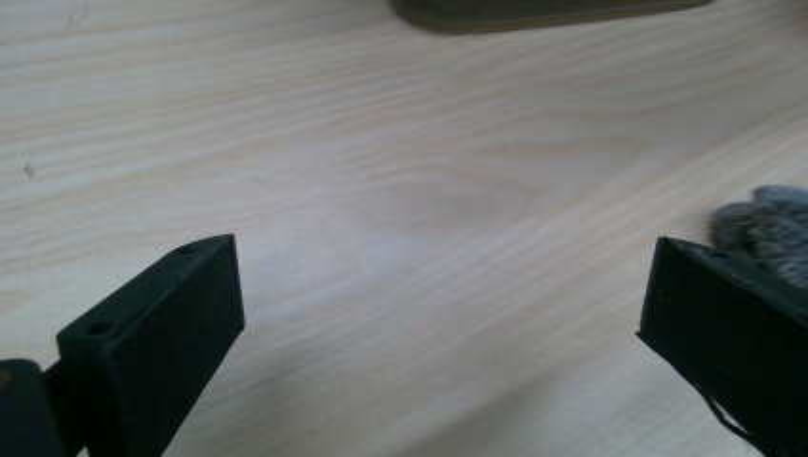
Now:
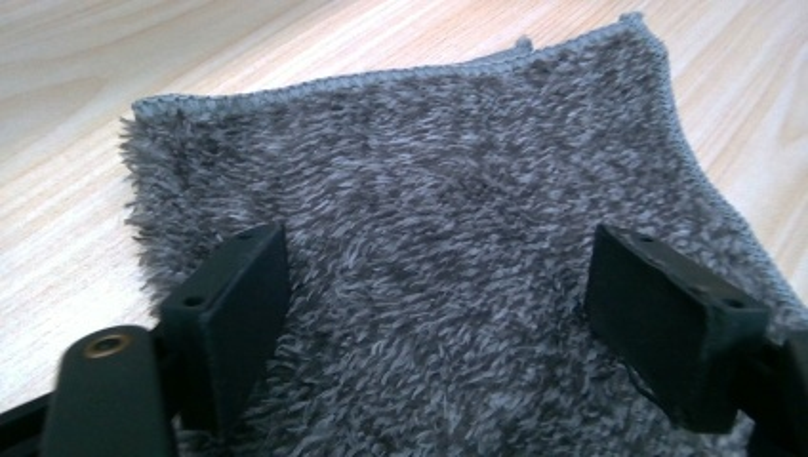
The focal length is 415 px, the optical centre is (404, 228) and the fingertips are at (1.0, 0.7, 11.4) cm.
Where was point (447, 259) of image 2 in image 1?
out of view
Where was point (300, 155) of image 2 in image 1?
out of view
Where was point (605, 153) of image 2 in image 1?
out of view
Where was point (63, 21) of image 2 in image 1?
[600, 86]
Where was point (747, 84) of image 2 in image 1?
out of view
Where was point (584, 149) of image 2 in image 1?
out of view
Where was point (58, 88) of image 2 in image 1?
[612, 141]
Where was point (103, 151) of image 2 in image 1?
[664, 201]
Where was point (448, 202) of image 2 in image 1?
out of view
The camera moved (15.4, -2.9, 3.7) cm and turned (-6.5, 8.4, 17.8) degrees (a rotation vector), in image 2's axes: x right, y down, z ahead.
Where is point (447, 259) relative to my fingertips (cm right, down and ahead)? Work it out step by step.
Match in image 1: out of view, so can't triangulate
Depth by eye: about 9.9 cm
Right of the camera = (x - centre x) * depth / focal length = (447 - 404) * 9.9 / 415 = 1.0 cm
Down from the camera = (y - centre y) * depth / focal length = (259 - 228) * 9.9 / 415 = 0.7 cm
Offset = (right, down, depth) - fingertips = (1.0, 0.7, 9.9) - (1.0, 0.7, 11.4) = (0.0, 0.0, -1.5) cm
Between the fingers? yes
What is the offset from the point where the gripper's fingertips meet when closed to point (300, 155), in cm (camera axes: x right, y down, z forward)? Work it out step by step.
Match in image 1: out of view, so can't triangulate
Depth by eye: about 11.2 cm
Right of the camera = (x - centre x) * depth / focal length = (300 - 404) * 11.2 / 415 = -2.8 cm
Down from the camera = (y - centre y) * depth / focal length = (155 - 228) * 11.2 / 415 = -2.0 cm
Offset = (right, down, depth) - fingertips = (-2.8, -2.0, 11.2) - (1.0, 0.7, 11.4) = (-3.8, -2.7, -0.2) cm
Between the fingers? no
